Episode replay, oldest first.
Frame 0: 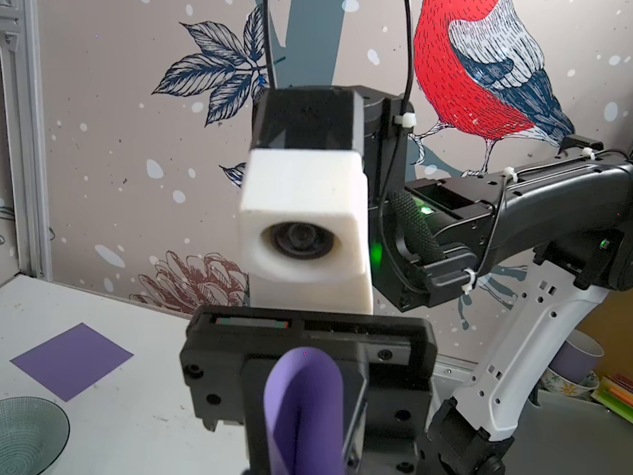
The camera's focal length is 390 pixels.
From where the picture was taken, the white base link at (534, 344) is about 42.4 cm away.
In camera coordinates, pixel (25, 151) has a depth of 69.5 cm.
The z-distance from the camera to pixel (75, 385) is 54.2 cm.
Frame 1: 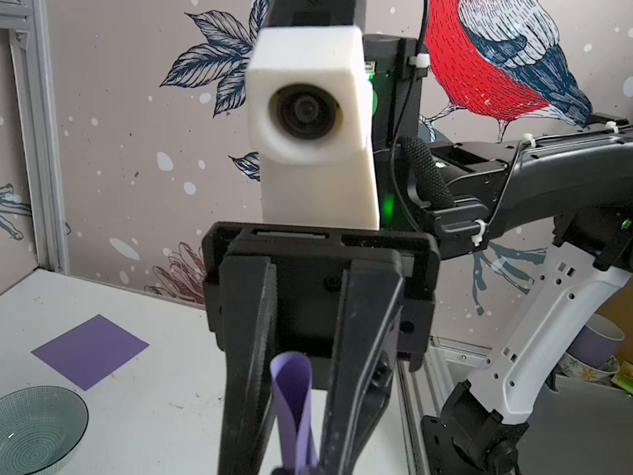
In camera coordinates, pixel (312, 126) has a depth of 12.9 cm.
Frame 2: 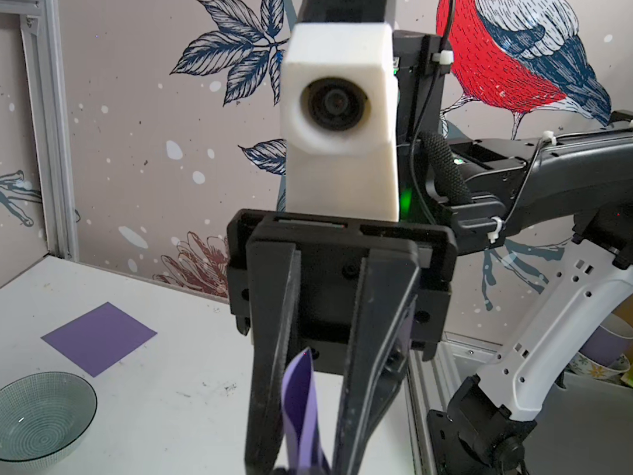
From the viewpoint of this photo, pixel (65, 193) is 76.5 cm away.
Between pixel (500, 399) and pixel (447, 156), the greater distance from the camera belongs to pixel (500, 399).
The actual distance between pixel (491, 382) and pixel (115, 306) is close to 59.9 cm.
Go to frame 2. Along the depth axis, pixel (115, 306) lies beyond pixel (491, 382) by 20.9 cm.
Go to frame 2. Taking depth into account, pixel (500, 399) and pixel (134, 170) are 69.6 cm apart.
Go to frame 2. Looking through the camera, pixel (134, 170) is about 74.5 cm away.
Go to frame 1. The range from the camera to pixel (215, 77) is 66.3 cm.
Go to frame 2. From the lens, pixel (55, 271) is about 72.0 cm away.
